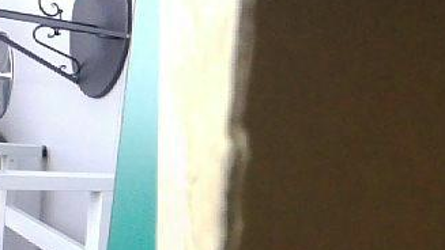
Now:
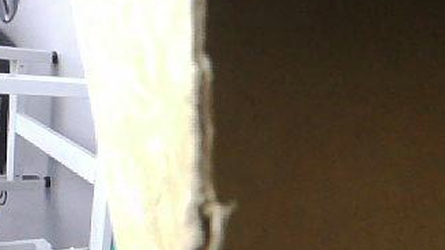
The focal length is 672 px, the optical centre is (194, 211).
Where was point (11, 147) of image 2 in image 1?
[0, 240]
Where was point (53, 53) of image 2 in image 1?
[43, 147]
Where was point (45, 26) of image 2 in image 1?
[35, 121]
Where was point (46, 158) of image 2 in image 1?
out of view
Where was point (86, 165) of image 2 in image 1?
out of view
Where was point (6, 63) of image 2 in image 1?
out of view
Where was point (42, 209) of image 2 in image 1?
out of view
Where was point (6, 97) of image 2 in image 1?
out of view
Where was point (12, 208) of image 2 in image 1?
out of view
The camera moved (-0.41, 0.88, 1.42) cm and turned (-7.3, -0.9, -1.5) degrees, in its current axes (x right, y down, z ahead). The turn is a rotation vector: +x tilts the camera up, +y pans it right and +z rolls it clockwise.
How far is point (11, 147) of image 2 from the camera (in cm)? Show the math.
Match in image 1: (0, 240)
Lens distortion: small
With the camera's turn undone = (0, 240) rotated by (7.3, 0.9, 1.5) degrees = (11, 149)
Parallax in y = 149 - 147 = 2 px, too small to triangulate
Depth ≈ 314.8 cm
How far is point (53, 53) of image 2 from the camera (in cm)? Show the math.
Match in image 1: (43, 147)
Lens distortion: small
With the camera's turn undone = (43, 147) rotated by (7.3, 0.9, 1.5) degrees = (54, 56)
Parallax in y = 56 - 53 = 3 px, too small to triangulate
Depth ≈ 303.5 cm
